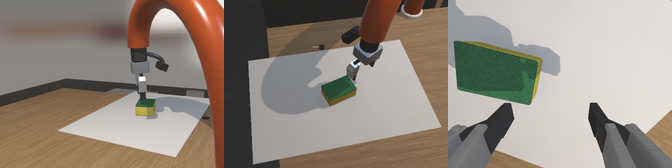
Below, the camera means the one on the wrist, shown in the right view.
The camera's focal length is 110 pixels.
<question>Find the real distance, not the image one, between the spot at (654,24) and the sponge at (496,72).
a. 14 centimeters
b. 23 centimeters
c. 36 centimeters
d. 9 centimeters</question>
<answer>b</answer>
<question>In this picture, how far from the camera is the sponge at (496,72)?
a. 9 centimeters
b. 14 centimeters
c. 5 centimeters
d. 3 centimeters</question>
<answer>b</answer>
<question>Determine the distance from the spot at (470,48) to the spot at (613,61).
a. 19 centimeters
b. 10 centimeters</question>
<answer>a</answer>
<question>Would you say the spot at (541,150) is behind the spot at (590,18), depth-wise, from the camera's view?
a. Yes
b. No</question>
<answer>a</answer>
<question>Looking at this photo, what's the depth of the spot at (527,153)?
a. 175 centimeters
b. 47 centimeters
c. 91 centimeters
d. 24 centimeters</question>
<answer>d</answer>
<question>Depth reading at the spot at (654,24)?
a. 15 centimeters
b. 29 centimeters</question>
<answer>a</answer>
<question>I need the actual distance from the spot at (590,18) to the spot at (541,150), not the on-screen one.
a. 17 centimeters
b. 27 centimeters</question>
<answer>b</answer>
<question>Verify: the spot at (470,48) has smaller depth from the camera than the spot at (641,118).
a. No
b. Yes</question>
<answer>b</answer>
